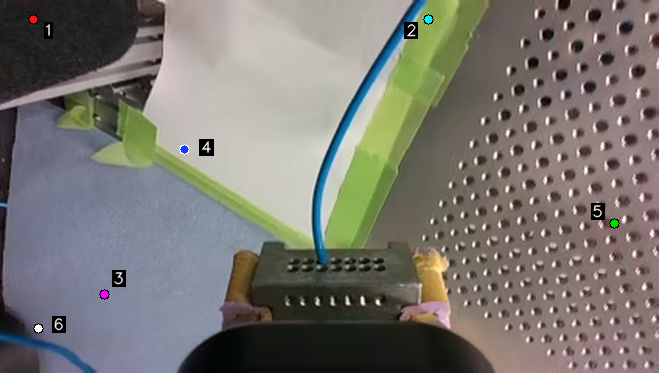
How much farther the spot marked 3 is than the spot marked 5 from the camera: 0.293 m.
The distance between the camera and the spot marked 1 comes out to 0.413 m.
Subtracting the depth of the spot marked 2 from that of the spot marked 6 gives 0.376 m.
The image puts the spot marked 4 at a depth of 0.511 m.
